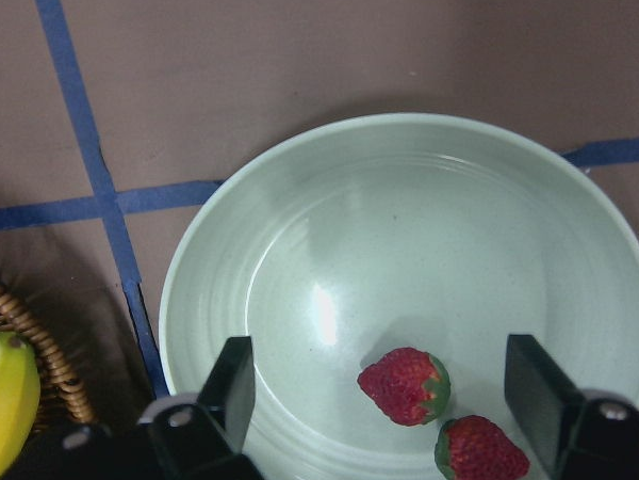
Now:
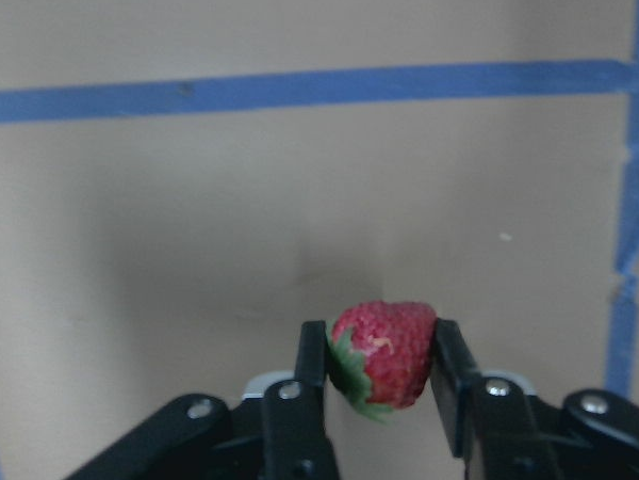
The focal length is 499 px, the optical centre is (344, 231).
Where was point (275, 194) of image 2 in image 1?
out of view
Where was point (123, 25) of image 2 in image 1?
out of view
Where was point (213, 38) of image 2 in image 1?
out of view
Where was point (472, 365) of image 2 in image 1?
on the gripper
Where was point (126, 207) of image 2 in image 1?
out of view
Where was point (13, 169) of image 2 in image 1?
out of view
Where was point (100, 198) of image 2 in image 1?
out of view
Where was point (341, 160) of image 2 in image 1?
out of view
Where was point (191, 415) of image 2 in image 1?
on the gripper
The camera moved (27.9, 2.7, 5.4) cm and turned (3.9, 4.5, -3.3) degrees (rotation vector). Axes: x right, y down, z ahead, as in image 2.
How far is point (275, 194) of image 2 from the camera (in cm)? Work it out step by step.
In image 1: out of view, so can't triangulate
Estimated depth ≈ 15.4 cm
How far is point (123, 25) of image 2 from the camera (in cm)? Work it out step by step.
In image 1: out of view, so can't triangulate
Estimated depth ≈ 14.0 cm
